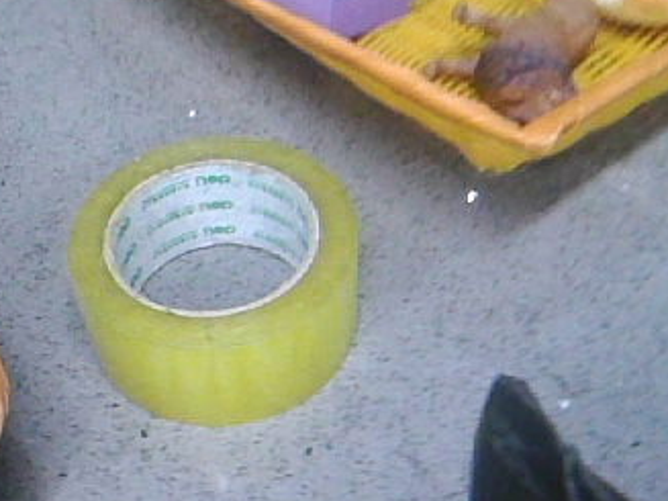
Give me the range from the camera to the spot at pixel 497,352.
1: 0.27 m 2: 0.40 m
2
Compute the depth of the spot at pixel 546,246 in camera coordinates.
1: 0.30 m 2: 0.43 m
2
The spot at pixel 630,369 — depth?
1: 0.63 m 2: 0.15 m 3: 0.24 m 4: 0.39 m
4
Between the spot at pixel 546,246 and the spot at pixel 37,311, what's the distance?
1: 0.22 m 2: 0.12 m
1
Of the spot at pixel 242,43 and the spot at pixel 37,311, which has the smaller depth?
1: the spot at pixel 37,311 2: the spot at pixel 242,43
1
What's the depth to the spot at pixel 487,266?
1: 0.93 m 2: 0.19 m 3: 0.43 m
3
